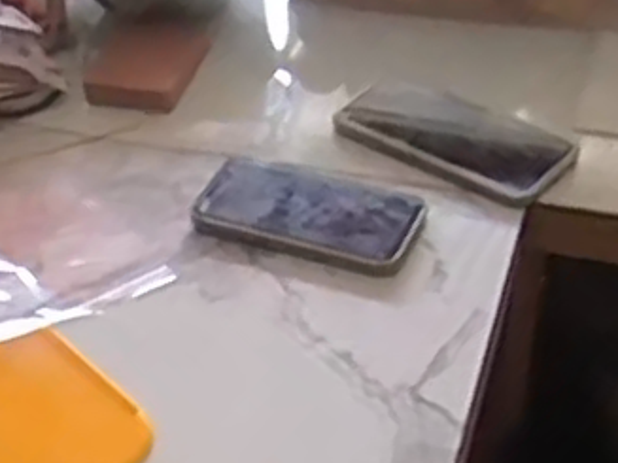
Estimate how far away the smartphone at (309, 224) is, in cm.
79.7
